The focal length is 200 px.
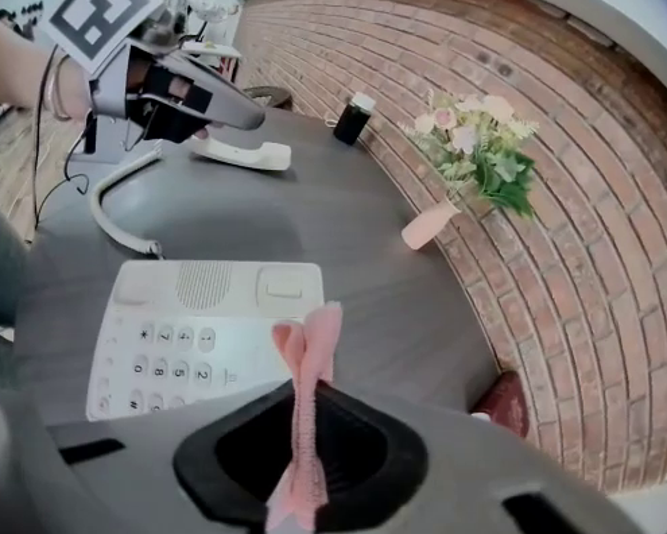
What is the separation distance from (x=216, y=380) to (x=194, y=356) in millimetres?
26

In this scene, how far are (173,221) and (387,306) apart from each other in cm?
33.7

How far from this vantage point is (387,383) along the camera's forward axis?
9.83 inches

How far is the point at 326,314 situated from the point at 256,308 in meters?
0.077

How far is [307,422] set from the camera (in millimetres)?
84

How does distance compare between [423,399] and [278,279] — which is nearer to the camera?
[278,279]

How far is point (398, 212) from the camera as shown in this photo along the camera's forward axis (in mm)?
517

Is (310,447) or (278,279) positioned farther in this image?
(278,279)

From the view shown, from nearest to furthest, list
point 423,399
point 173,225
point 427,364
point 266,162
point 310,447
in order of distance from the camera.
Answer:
point 310,447 < point 173,225 < point 423,399 < point 427,364 < point 266,162

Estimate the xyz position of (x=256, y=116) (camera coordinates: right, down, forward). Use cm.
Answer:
(-6.4, -13.6, 15.1)

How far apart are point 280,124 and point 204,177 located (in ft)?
1.144

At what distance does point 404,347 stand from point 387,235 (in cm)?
23.1

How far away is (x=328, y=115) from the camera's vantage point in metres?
0.816

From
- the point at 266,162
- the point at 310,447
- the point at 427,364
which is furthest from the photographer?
the point at 266,162

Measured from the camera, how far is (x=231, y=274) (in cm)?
17.1

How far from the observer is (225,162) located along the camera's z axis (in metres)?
0.318

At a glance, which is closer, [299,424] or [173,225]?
[299,424]

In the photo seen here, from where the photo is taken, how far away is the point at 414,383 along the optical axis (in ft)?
0.888

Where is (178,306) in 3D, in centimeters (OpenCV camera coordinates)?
(-13.1, 3.3, 14.1)

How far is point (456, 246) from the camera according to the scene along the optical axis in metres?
0.508

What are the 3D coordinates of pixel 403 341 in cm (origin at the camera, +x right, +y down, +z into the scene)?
(11.1, 11.5, 30.1)

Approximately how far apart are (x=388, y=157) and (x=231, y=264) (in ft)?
2.103

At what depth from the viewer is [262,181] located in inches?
13.19
